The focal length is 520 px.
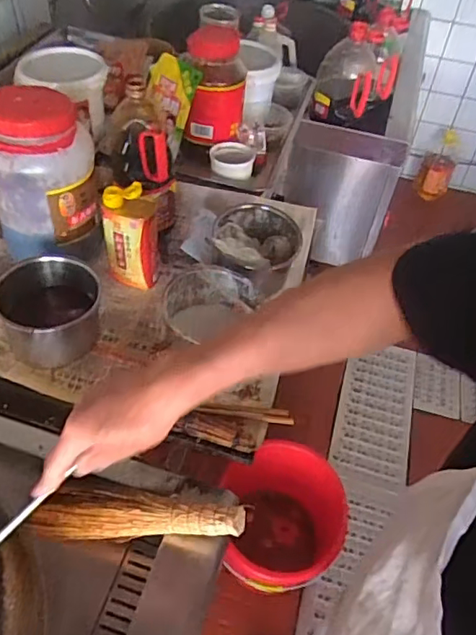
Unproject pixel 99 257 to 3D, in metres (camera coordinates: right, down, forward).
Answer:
(-0.243, -0.105, 0.920)

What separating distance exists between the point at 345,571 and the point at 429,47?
83.73 inches

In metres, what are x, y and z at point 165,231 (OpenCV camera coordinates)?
(-0.146, -0.173, 1.048)

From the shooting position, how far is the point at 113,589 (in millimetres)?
737

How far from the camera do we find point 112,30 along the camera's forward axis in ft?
5.98

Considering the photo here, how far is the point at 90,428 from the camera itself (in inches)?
18.99

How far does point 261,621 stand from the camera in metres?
1.33

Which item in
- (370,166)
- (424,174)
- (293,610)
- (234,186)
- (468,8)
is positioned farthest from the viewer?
(424,174)

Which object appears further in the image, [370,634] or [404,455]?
[404,455]

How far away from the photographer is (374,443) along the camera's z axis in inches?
69.34

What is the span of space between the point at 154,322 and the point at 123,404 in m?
0.41

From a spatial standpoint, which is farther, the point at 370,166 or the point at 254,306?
the point at 370,166

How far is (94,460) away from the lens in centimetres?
51.6

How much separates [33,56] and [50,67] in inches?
1.61

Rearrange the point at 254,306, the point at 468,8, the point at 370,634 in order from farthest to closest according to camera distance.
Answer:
the point at 468,8 > the point at 254,306 > the point at 370,634

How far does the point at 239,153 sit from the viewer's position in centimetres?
117.7

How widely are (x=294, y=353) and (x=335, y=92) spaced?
1297mm

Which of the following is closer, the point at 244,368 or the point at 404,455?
the point at 244,368

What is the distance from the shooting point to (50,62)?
117.2cm

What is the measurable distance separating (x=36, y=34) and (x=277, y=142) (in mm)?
892

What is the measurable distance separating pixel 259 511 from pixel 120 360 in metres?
0.78

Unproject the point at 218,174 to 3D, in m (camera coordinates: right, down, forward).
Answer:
(-0.042, -0.304, 1.098)

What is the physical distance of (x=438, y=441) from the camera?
1.80 metres
